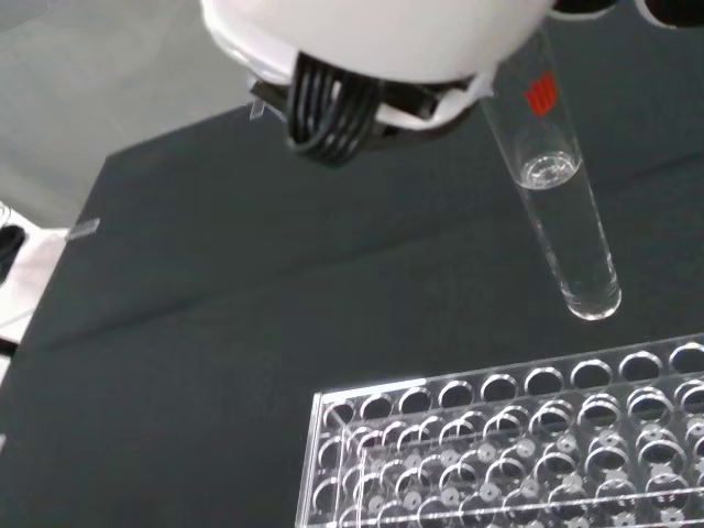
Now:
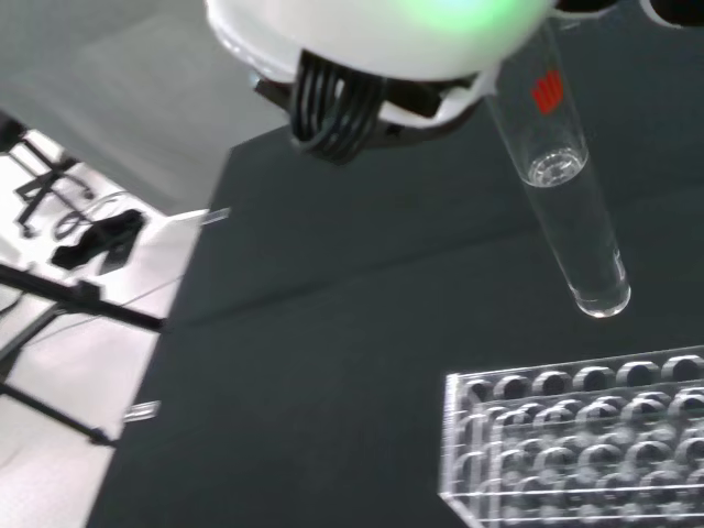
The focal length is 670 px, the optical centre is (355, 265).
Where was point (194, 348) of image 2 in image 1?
[47, 374]
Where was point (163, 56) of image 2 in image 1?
[36, 62]
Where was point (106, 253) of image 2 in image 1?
out of view
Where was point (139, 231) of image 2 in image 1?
[19, 248]
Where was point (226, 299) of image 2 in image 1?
[86, 320]
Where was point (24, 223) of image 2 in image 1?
out of view
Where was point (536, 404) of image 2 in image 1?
[399, 423]
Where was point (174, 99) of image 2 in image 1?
[49, 108]
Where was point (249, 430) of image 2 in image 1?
[102, 463]
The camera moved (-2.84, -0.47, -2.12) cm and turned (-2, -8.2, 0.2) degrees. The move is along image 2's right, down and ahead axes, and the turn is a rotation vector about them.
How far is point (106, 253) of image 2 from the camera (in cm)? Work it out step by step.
Match in image 1: out of view, so can't triangulate
Estimated depth ≈ 243.2 cm
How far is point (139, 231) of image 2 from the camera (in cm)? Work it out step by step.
Match in image 1: (19, 248)
Lens distortion: small
Corrected for the turn = (19, 248) rotated by (2, 8.2, -0.2) degrees = (131, 227)
Shift in x = 131 - 139 = -8 px, too small to triangulate
Estimated depth ≈ 240.1 cm
